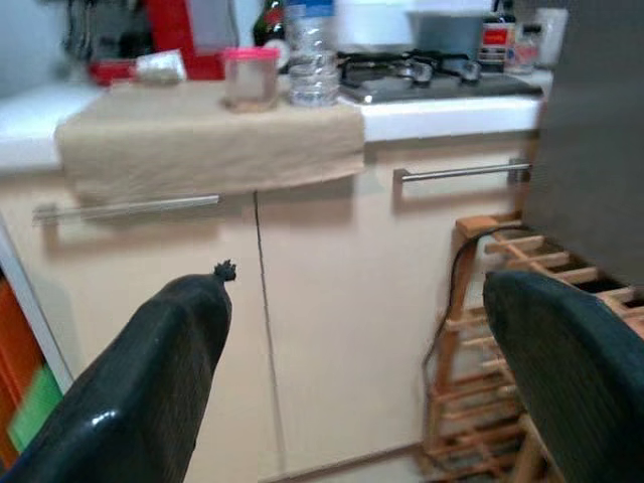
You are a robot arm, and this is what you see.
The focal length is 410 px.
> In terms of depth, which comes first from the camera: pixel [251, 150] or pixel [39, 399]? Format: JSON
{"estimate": "pixel [251, 150]"}
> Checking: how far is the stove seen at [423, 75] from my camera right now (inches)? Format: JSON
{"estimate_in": 24.0}
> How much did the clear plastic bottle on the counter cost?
I can't tell from the photo what the bottle cost.
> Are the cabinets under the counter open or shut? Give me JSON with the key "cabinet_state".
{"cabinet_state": "shut"}
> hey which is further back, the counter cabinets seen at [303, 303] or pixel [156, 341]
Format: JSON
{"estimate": "counter cabinets seen at [303, 303]"}
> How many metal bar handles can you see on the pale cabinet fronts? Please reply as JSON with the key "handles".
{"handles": 2}
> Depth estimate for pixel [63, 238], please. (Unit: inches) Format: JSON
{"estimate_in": 19.1}
